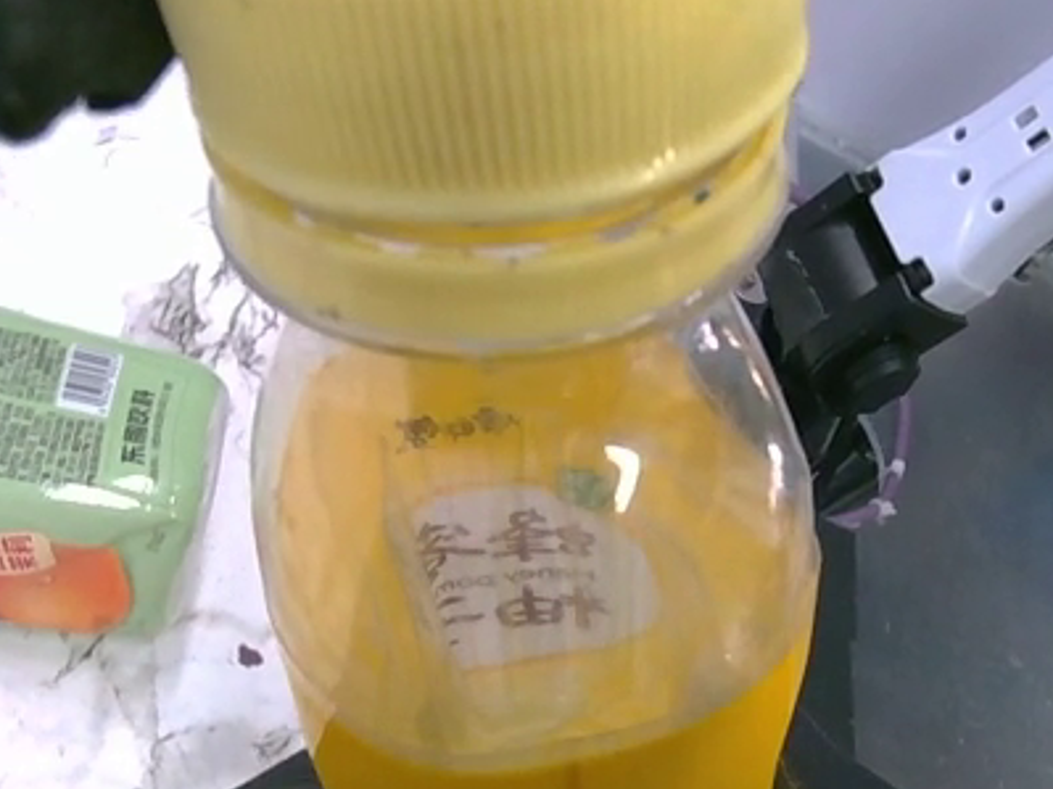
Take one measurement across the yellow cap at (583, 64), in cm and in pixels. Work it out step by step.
Physical span ≈ 3.1 cm
Endpoints: (186, 64), (800, 64)
Span in pixels = 800 - 186 = 614 px
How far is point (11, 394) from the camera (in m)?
0.293
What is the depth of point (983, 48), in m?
0.687
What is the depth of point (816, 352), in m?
0.443
